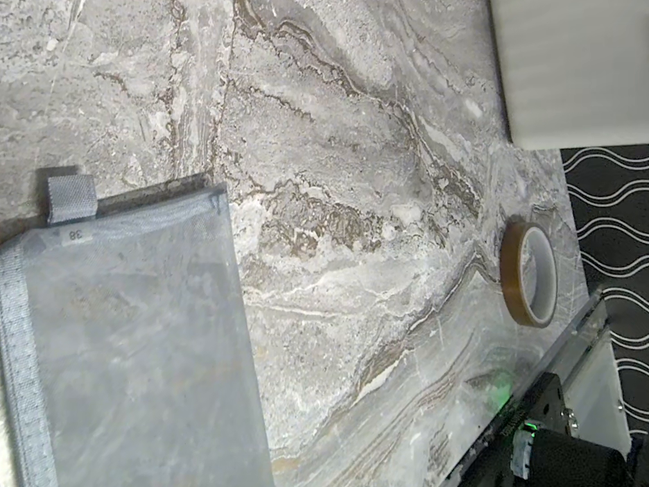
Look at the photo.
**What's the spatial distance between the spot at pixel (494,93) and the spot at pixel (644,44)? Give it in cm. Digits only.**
10.4

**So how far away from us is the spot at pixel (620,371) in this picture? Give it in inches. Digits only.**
29.6

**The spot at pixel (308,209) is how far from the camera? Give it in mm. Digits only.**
293

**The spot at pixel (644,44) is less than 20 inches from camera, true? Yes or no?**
yes

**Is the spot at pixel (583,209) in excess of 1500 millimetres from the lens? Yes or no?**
no

